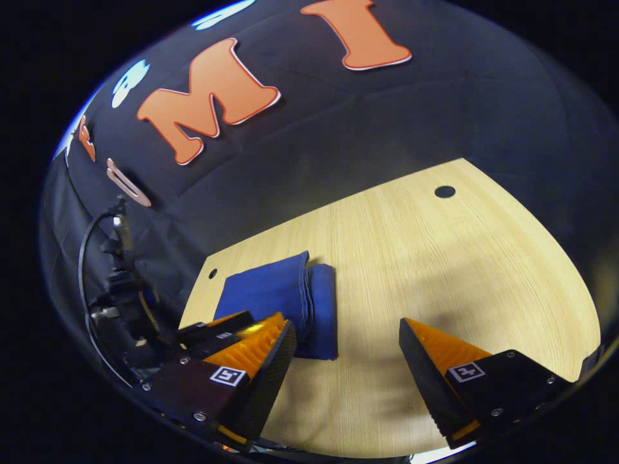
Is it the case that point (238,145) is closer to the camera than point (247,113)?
no
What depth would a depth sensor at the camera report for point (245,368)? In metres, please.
0.081
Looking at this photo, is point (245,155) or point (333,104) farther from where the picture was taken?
point (245,155)
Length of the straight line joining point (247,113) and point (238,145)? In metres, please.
0.104
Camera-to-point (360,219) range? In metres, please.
0.516
